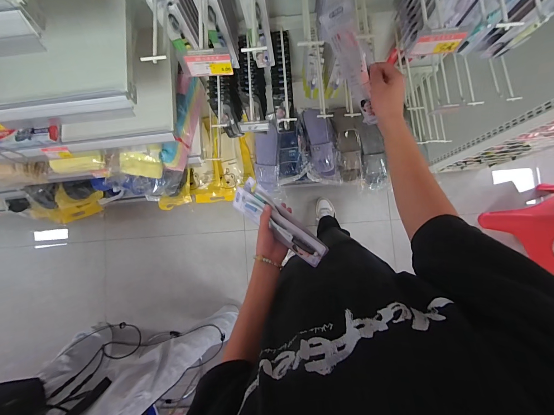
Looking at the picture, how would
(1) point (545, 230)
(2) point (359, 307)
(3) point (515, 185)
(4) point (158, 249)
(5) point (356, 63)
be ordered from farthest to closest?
1. (3) point (515, 185)
2. (4) point (158, 249)
3. (1) point (545, 230)
4. (5) point (356, 63)
5. (2) point (359, 307)

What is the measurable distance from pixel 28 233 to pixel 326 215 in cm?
231.3

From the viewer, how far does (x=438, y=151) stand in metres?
1.194

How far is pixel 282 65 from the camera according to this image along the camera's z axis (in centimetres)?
70.6

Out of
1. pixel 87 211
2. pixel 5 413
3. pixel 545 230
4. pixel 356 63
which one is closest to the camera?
pixel 356 63

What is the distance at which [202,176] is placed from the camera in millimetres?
1268

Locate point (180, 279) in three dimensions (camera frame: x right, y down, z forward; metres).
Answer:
(-0.567, 0.424, 1.564)

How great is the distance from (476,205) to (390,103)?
57.54 inches

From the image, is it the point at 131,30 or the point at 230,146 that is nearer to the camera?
the point at 131,30

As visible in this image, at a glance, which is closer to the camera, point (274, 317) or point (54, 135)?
point (274, 317)

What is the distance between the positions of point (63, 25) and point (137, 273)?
1294 millimetres

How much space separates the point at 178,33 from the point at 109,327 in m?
1.488

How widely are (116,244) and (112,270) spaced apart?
148 mm

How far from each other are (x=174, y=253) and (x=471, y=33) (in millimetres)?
1546

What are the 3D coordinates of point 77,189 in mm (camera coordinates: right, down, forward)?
(-953, -86, 1269)

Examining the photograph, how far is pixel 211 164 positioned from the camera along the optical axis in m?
1.271

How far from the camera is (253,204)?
583mm

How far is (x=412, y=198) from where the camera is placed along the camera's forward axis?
1.435 ft

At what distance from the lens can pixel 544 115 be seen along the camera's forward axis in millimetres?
693

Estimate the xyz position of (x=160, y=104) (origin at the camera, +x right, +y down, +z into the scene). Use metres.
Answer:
(-0.324, -0.288, 0.741)

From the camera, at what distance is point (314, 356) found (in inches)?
11.28

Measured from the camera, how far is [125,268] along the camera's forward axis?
1528 millimetres
